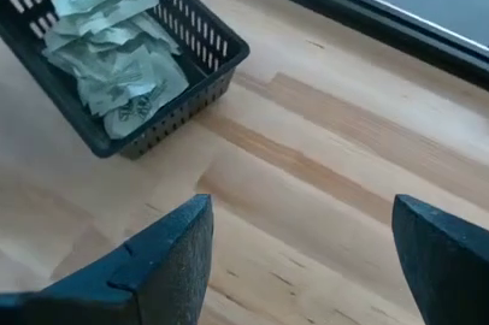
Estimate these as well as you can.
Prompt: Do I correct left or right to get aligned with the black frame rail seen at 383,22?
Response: right

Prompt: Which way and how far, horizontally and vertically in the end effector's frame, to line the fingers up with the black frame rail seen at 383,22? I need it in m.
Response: right: 0.078, then up: 0.035

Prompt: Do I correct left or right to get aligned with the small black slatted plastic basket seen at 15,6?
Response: left

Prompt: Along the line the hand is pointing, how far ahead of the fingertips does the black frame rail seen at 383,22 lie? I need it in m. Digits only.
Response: 0.230

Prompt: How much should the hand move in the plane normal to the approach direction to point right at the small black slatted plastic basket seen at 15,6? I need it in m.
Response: left: 0.192, then up: 0.049

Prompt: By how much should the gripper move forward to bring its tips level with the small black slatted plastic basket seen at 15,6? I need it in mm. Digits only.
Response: 192

